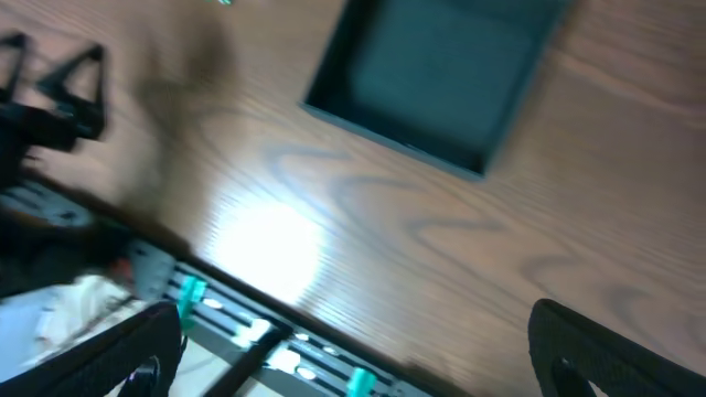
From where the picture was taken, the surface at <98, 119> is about 34cm away.
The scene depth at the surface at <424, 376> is 43cm.
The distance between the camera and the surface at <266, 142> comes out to 45cm.
